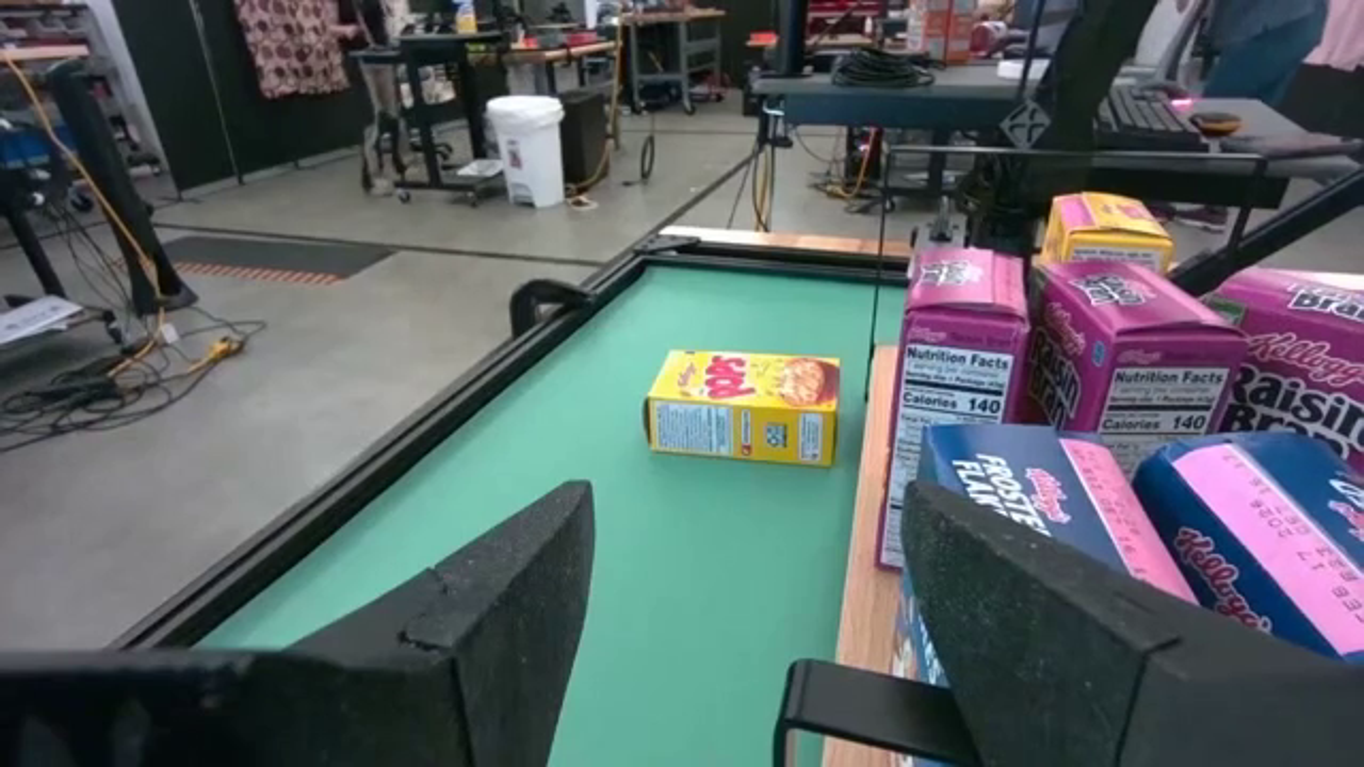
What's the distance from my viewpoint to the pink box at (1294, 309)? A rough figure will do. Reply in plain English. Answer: Depth: 246 millimeters.
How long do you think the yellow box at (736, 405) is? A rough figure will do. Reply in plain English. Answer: close to 119 millimeters
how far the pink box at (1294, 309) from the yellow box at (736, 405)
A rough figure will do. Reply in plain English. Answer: It's about 267 millimeters.
